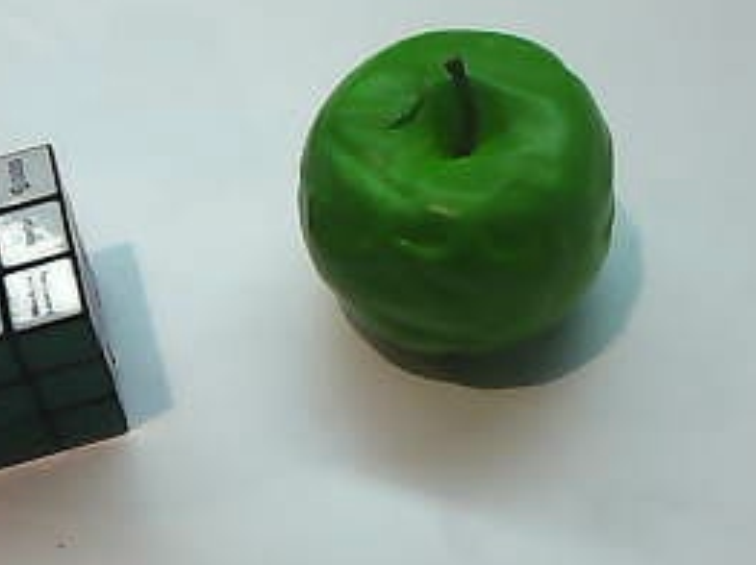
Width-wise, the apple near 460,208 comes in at 7.3 cm.
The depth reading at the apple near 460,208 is 29.9 cm.
